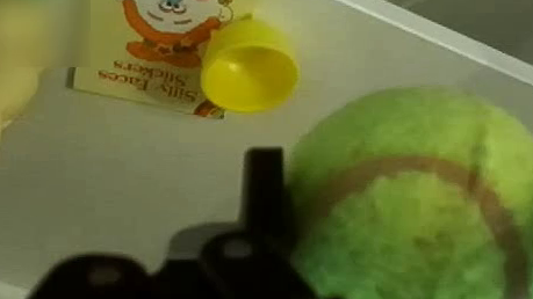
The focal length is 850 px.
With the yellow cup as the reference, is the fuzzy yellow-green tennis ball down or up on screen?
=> down
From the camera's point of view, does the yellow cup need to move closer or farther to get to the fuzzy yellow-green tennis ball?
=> closer
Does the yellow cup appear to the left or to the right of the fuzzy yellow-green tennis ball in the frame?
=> left
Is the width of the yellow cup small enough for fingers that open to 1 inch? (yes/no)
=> no
